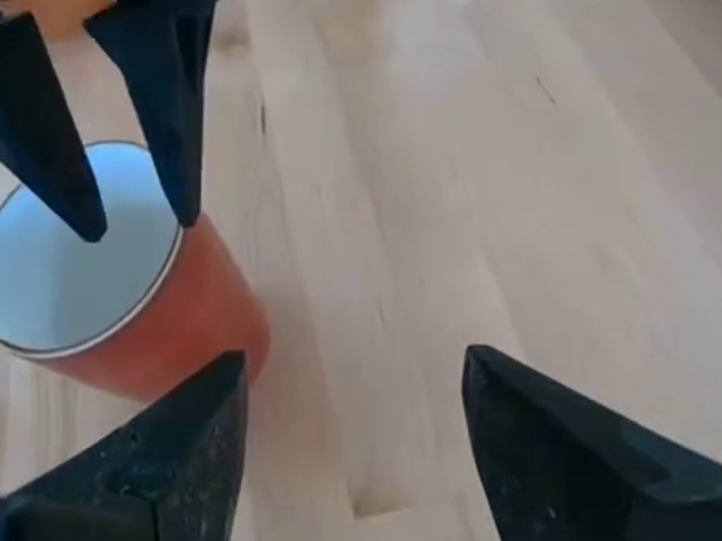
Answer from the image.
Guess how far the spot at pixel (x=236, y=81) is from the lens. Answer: 418 millimeters
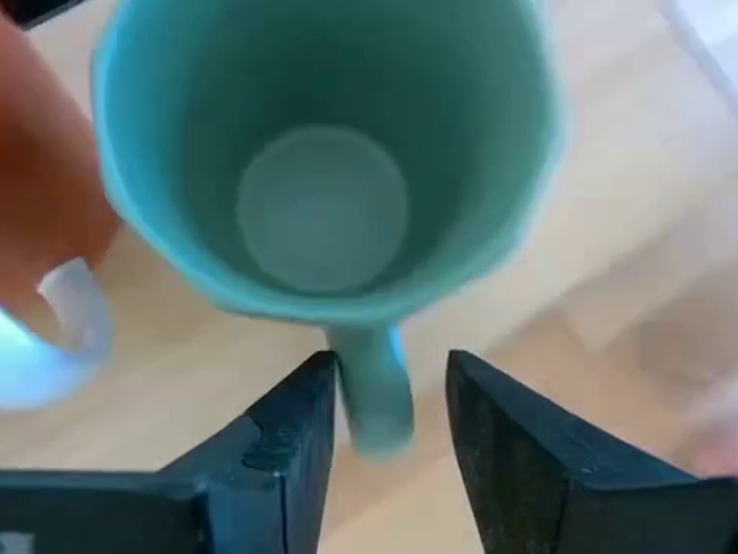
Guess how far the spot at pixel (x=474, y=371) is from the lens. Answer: 94 millimeters
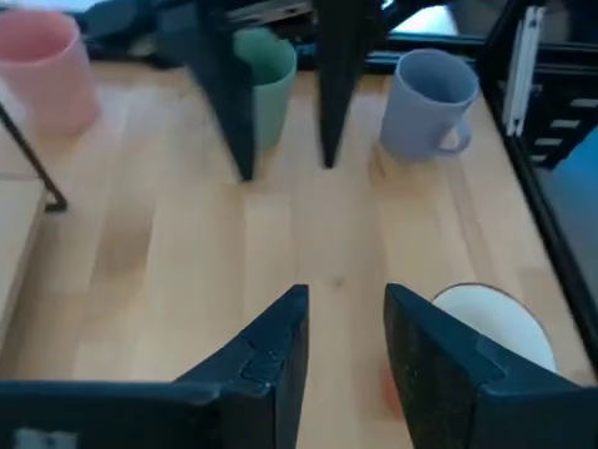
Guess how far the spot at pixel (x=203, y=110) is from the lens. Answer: 495 millimeters
